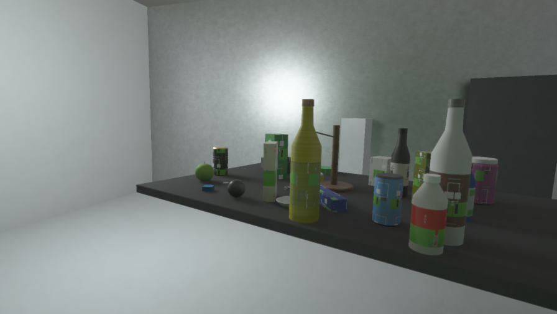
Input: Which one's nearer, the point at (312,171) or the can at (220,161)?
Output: The point at (312,171)
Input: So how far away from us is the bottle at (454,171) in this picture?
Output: About 0.60 metres
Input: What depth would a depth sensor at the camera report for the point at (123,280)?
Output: About 1.90 metres
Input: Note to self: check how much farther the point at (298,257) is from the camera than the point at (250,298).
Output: About 0.52 metres
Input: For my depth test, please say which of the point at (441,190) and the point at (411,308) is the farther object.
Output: The point at (411,308)
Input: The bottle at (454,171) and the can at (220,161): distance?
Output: About 0.91 metres
